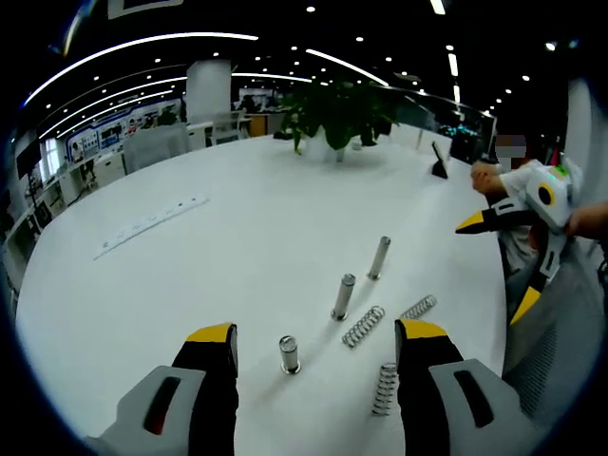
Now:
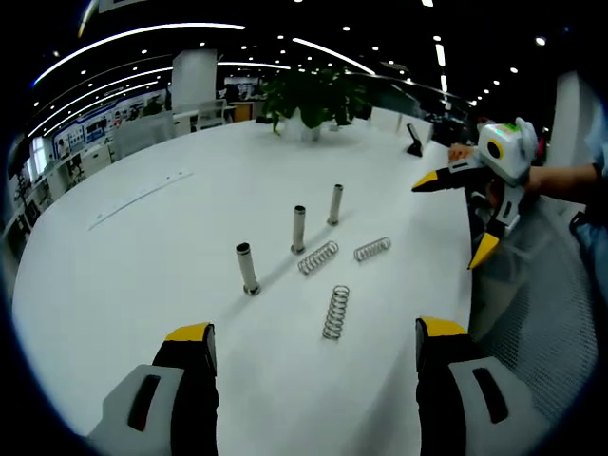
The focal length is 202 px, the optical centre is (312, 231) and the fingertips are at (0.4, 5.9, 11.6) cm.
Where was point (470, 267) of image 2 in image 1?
[511, 322]
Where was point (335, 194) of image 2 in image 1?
[381, 248]
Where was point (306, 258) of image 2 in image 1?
[350, 330]
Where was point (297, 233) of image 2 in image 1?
[342, 301]
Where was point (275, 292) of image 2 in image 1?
[318, 369]
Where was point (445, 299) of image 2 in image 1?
[482, 356]
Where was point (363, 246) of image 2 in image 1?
[409, 309]
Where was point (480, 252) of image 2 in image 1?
[522, 307]
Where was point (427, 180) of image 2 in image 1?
[472, 222]
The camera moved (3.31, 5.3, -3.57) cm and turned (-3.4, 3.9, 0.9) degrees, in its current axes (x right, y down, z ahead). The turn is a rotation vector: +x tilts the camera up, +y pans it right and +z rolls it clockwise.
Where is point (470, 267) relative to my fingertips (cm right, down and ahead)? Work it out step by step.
Match in image 1: (511, 322)
Lens distortion: too large to triangulate
Estimated depth ≈ 17.6 cm
Right of the camera ≈ 18.2 cm
Down from the camera ≈ 4.2 cm
From the fingertips = (right, down, depth) − fingertips = (18.2, 4.2, 17.6) − (0.4, 5.9, 11.6) = (17.8, -1.7, 6.0) cm
Between the fingers? no
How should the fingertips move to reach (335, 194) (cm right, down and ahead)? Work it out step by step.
Match in image 1: (381, 248)
Lens distortion: small
Corrected for the turn = (381, 248) rotated by (3.4, -3.9, -0.9) degrees = (366, 235)
Shift in y = 235 − 194 = 41 px
Pixels from centre = 235 − 231 = 4 px
Depth = (focal length × move down − pixels from centre × move ahead) ÷ shift = (202 × 5.3 − 4 × (-3.57)) ÷ 41 = (1070.6 − (-14.28)) ÷ 41 = 1084.88 ÷ 41 = 26.5 cm
Right of the camera = (x − centre x) × depth ÷ focal length = (335 − 312) × 26.5 ÷ 202 = 3.0 cm
Down from the camera = (y − centre y) × depth ÷ focal length = (194 − 231) × 26.5 ÷ 202 = -4.9 cm
From the fingertips = (right, down, depth) − fingertips = (3.0, -4.9, 26.5) − (0.4, 5.9, 11.6) = (2.6, -10.8, 14.9) cm
Between the fingers? no
